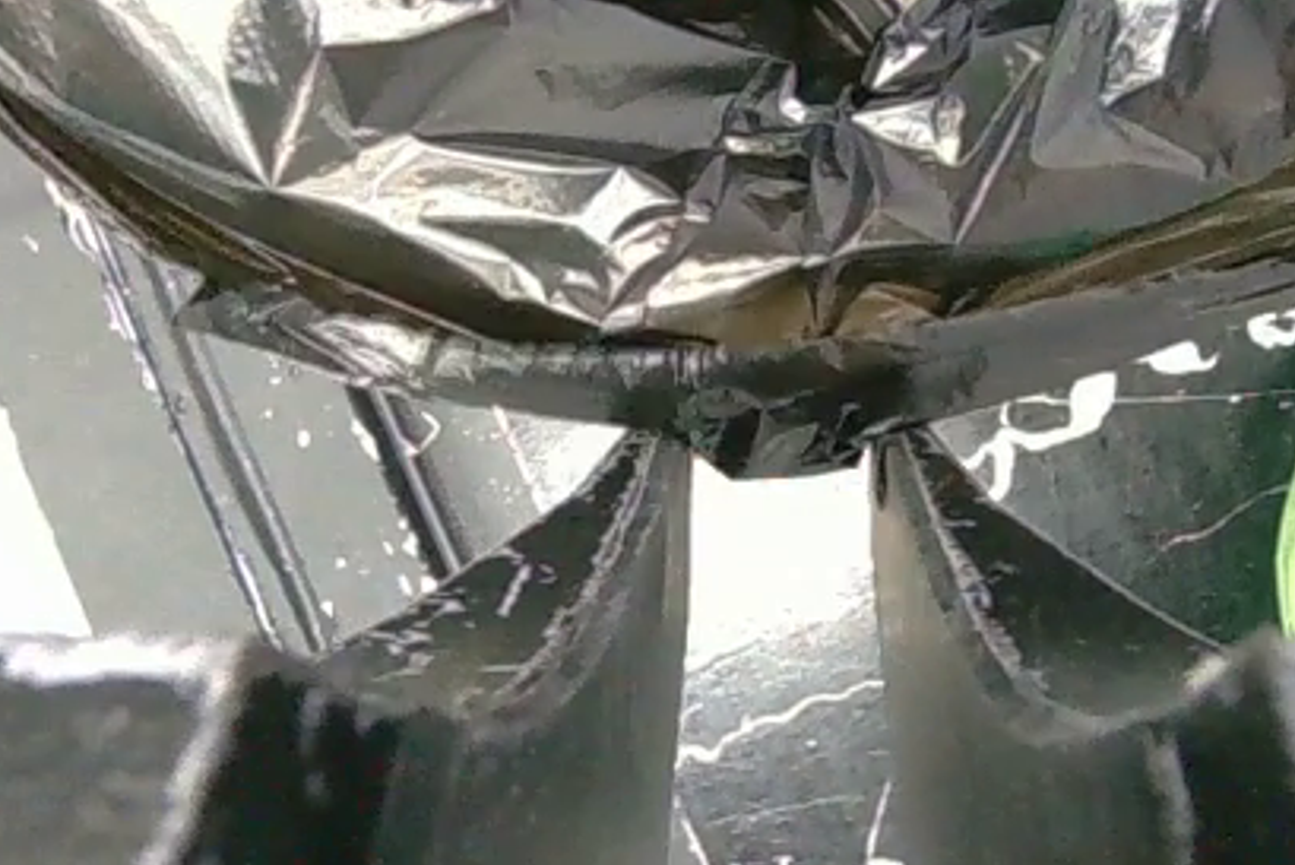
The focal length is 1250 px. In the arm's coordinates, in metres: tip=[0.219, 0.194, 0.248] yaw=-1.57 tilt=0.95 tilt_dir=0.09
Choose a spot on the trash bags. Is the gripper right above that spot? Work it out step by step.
Trash bags: pixel (726, 140)
Spot straight below the gripper: (786, 437)
Offset right in the picture ≈ 0.000 m
Offset up in the picture ≈ 0.030 m
Picture right, in the arm's axes = (cos(yaw), sin(yaw)) = (cos(-1.57), sin(-1.57)) = (0.001, -1.000)
Picture up, in the arm's axes = (-sin(yaw), cos(yaw)) = (1.000, 0.001)
Move = offset right × picture right + offset up × picture up = 0.000 × (0.001, -1.000) + 0.030 × (1.000, 0.001) = (0.030, 0.000) m
New position = tip + move = (0.219, 0.194) + (0.030, 0.000) = (0.249, 0.194) m
Length of the move = √(0.030² + 0.000²) = 0.030 m
Lined up (within 0.02 m)? 0.030 ≥ 0.02, so no
